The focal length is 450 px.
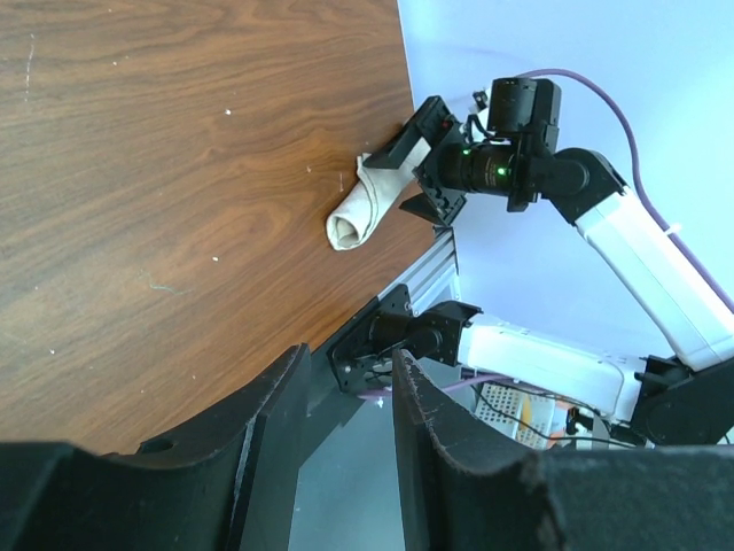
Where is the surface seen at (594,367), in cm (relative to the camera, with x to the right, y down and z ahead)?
(22.7, 9.1, 45.7)

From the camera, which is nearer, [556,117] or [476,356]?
[556,117]

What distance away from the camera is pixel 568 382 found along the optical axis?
474mm

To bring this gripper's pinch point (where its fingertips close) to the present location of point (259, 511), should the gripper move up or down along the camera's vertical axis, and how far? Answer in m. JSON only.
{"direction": "down", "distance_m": 0.017}

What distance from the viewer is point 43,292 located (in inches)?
12.11

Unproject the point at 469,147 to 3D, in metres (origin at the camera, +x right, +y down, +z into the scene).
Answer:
(0.109, -0.151, 0.511)

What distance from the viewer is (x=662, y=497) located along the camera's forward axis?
31 millimetres

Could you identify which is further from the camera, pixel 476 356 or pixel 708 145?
pixel 708 145

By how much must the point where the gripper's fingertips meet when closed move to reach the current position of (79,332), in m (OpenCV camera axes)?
(-0.211, 0.015, 0.181)

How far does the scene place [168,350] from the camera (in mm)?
390

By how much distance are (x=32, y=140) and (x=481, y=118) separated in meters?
0.455

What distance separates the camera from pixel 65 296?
0.320 meters

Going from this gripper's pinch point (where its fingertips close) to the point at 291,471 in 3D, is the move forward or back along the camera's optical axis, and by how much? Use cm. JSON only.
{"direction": "back", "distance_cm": 3.6}

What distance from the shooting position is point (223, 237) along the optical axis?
1.410 feet

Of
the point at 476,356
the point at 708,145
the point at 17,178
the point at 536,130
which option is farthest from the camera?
the point at 708,145

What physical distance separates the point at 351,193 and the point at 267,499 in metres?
0.515

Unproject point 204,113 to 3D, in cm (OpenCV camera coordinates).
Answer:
(-15.5, -15.1, 40.4)

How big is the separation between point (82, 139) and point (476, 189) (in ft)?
1.244

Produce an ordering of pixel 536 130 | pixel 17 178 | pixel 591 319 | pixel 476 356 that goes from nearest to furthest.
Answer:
pixel 17 178 → pixel 536 130 → pixel 476 356 → pixel 591 319

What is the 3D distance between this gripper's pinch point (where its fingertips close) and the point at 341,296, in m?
0.445

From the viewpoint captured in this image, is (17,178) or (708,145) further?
(708,145)

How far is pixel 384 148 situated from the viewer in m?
0.572

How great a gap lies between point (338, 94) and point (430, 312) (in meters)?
0.297

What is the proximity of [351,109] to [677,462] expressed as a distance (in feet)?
1.969

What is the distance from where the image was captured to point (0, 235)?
28.7 centimetres

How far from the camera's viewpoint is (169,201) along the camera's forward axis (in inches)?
15.03

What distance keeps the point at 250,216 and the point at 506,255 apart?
521 millimetres
